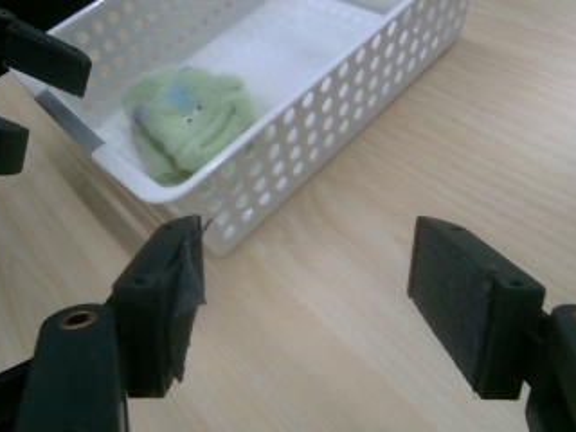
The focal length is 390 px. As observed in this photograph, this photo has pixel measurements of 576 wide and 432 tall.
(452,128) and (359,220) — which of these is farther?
(452,128)

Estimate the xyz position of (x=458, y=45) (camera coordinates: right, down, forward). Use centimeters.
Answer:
(13.5, -13.5, 31.6)

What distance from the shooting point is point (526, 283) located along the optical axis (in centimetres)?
7.1

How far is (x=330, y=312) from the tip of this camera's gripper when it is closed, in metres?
0.120

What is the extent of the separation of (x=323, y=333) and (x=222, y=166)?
106 millimetres

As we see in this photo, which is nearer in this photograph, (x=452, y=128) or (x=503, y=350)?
(x=503, y=350)

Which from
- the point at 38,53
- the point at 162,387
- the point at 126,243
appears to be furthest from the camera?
the point at 126,243

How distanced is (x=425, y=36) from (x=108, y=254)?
0.267 meters

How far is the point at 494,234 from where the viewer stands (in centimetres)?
23.1

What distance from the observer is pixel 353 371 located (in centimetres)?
20.4

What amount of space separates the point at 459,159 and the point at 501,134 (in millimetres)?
34

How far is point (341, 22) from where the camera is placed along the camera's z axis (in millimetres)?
353

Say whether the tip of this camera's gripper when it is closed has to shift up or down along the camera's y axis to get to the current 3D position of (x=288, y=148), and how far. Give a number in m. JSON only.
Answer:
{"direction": "up", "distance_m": 0.048}

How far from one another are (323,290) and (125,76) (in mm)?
254

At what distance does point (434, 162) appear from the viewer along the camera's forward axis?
263mm

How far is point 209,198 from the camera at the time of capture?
201 millimetres

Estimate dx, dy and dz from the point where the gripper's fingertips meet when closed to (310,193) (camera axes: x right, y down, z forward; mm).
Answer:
(11, -24, 154)

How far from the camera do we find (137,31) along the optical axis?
1.054 ft

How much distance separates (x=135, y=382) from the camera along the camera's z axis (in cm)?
6.9

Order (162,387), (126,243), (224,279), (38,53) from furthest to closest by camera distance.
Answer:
(126,243), (224,279), (38,53), (162,387)

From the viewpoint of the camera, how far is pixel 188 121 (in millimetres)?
264

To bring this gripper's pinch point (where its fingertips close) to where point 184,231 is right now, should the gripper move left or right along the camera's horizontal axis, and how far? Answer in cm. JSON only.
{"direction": "left", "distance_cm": 2.7}

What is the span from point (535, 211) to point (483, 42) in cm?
15.6

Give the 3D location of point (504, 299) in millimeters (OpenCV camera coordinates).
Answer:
(38, 15, 70)

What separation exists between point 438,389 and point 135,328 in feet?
0.572

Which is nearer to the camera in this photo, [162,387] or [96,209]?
[162,387]

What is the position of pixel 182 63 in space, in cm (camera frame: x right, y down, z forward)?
(-10.0, -14.4, 36.4)
